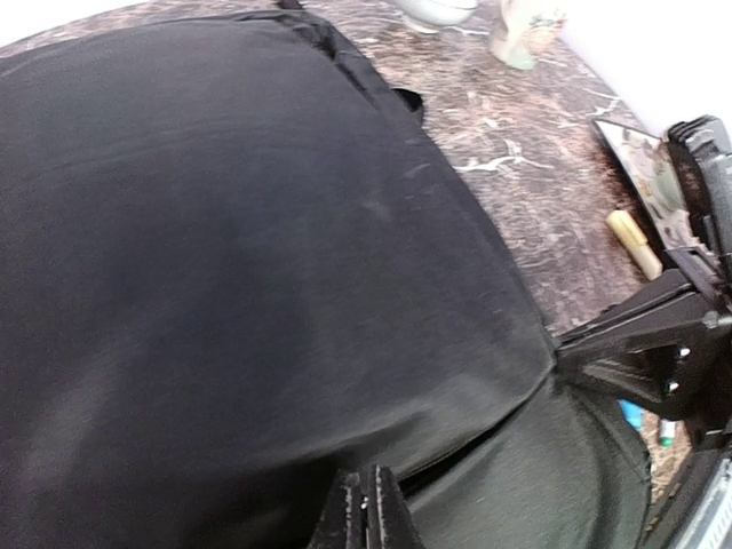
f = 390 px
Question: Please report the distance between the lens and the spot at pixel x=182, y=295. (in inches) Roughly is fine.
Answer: 4

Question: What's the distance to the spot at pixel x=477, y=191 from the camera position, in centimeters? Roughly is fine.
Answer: 31

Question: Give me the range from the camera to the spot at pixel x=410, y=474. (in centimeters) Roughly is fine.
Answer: 11

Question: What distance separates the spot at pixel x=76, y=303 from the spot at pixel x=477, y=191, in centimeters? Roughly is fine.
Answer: 29

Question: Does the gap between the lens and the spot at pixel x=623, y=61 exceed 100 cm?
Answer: No.

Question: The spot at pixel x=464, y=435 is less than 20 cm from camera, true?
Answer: Yes.

